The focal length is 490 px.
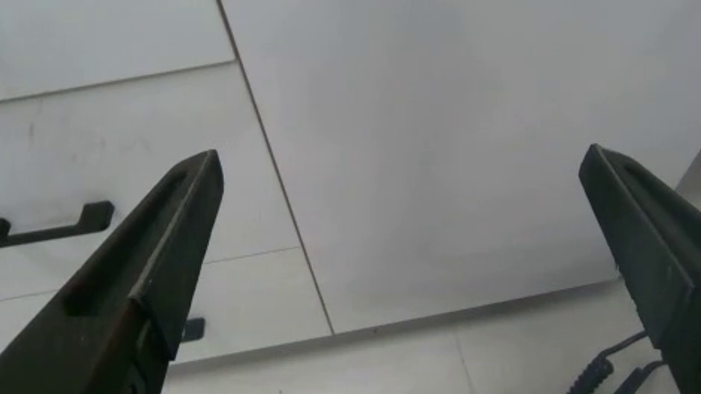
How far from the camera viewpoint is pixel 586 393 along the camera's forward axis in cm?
65.7

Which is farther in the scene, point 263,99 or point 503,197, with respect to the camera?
point 503,197

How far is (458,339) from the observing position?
2.363 feet

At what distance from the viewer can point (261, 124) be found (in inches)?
13.51

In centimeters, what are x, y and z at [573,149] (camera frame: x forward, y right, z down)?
(42.1, 19.6, -4.1)

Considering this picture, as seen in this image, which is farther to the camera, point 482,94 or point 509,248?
point 509,248

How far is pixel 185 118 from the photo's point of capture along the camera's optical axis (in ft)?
1.065

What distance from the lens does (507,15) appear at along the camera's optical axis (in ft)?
0.989

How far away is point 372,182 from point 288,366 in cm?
41.9

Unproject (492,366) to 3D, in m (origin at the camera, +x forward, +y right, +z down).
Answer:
(0.692, 0.203, 0.242)

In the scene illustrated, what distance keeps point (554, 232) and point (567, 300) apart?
0.875 ft

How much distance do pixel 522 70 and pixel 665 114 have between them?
0.541 ft

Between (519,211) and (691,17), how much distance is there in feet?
0.732

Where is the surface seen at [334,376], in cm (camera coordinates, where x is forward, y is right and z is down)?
(70.5, -2.3, 25.9)

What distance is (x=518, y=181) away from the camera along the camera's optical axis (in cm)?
44.5

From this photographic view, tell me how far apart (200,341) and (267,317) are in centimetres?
9.3

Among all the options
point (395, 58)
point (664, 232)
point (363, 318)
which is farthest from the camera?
point (363, 318)

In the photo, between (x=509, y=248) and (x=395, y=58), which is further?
(x=509, y=248)

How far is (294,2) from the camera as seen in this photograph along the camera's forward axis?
27.1 cm

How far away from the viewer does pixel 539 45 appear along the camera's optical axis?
12.74 inches

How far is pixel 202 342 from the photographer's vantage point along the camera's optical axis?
598 millimetres

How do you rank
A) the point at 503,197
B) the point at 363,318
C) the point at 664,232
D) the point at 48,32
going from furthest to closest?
the point at 363,318, the point at 503,197, the point at 48,32, the point at 664,232

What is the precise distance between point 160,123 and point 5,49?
91mm
